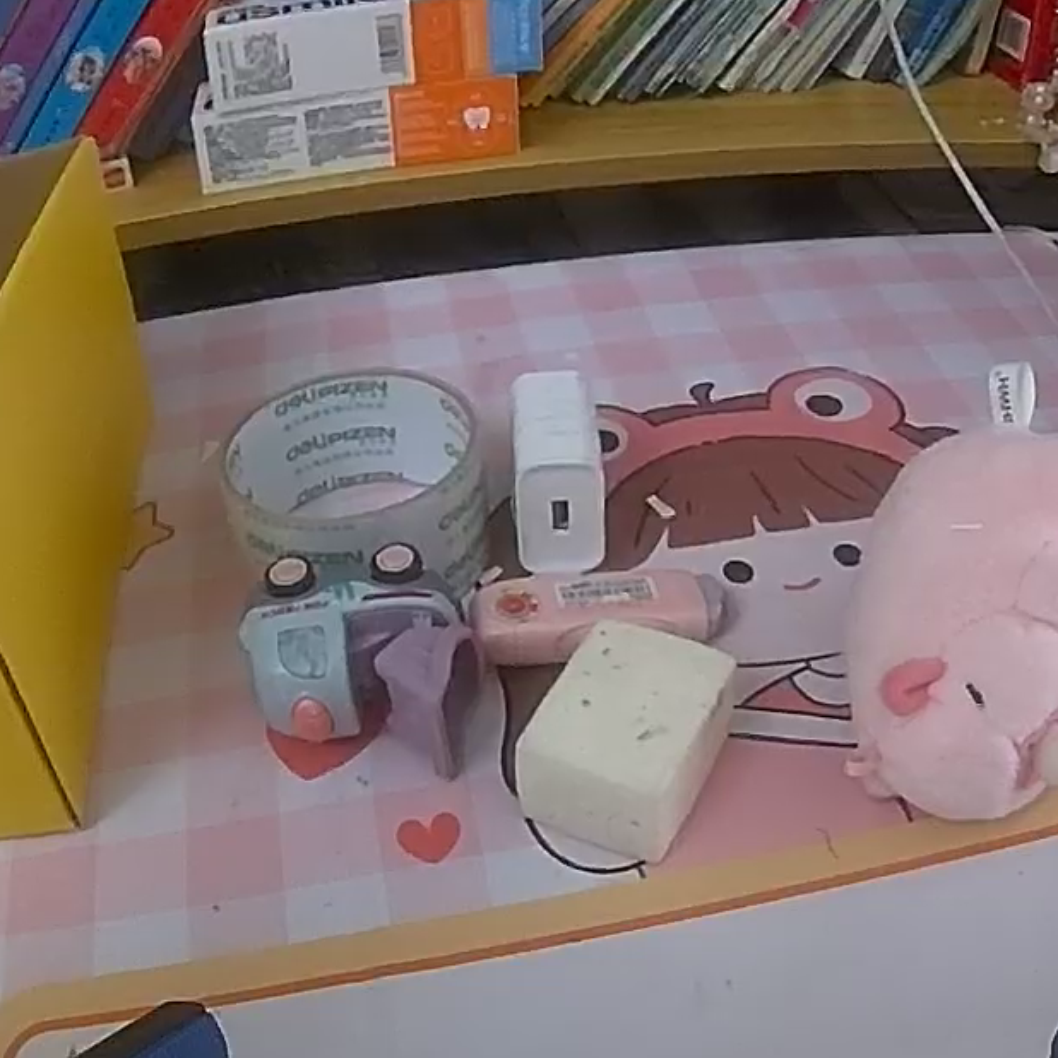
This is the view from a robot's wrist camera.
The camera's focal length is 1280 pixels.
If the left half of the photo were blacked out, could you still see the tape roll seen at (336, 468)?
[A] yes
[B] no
[B] no

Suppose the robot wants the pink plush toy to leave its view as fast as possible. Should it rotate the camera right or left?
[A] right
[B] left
[B] left

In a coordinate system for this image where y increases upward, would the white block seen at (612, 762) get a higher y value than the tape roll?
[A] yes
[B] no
[B] no

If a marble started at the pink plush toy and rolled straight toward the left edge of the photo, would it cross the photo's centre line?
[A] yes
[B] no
[A] yes

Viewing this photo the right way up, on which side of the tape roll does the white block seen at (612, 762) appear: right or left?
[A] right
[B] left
[A] right

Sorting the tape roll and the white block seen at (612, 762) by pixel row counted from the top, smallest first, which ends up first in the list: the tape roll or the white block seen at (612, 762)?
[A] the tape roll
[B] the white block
[A] the tape roll

